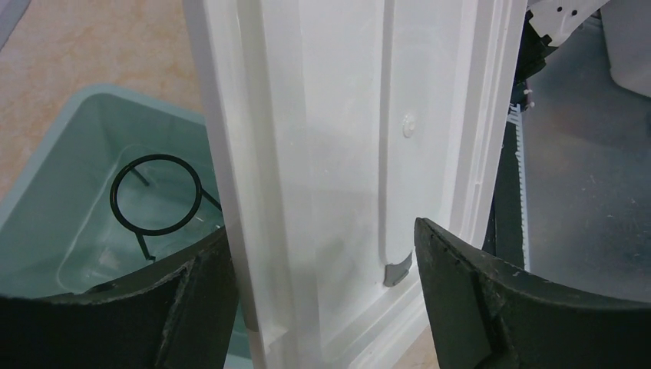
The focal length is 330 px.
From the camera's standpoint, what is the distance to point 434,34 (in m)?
0.172

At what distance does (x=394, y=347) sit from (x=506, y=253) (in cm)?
41.8

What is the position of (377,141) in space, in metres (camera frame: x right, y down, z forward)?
(0.023, -0.021, 0.164)

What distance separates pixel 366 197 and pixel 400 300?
3.11 inches

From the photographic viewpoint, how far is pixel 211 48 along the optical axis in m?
0.082

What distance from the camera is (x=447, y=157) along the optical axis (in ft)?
0.704

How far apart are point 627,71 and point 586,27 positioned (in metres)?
0.147

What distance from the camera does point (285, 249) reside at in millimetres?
118

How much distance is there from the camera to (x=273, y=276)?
0.120 m

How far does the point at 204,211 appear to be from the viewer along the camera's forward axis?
0.443m

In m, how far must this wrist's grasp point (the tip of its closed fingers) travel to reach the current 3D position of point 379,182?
0.040

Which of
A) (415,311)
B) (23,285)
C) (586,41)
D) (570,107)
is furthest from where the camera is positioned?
(586,41)

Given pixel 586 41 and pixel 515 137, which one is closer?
pixel 515 137

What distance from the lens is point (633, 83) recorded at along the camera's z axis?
2.353 ft

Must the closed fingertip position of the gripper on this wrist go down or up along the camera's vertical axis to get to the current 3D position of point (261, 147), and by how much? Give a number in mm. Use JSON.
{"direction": "up", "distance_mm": 30}

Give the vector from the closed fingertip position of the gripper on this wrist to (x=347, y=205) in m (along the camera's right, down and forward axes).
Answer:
(0.008, -0.009, 0.009)

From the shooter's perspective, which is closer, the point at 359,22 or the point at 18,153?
the point at 359,22

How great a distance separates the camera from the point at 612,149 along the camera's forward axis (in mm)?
673

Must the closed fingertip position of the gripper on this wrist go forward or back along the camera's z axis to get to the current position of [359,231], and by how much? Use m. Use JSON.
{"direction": "forward", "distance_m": 0.021}

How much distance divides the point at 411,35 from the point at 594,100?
2.521ft

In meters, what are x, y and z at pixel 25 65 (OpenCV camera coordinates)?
(-0.415, -0.161, 0.447)

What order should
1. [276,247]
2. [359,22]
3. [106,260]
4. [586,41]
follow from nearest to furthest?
[276,247]
[359,22]
[106,260]
[586,41]

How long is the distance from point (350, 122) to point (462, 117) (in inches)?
3.92

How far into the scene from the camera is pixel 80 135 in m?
0.322

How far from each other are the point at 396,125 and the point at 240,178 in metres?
0.095

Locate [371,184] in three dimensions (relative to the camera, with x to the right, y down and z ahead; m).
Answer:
(0.021, 0.000, 0.169)

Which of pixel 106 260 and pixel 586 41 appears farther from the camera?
pixel 586 41
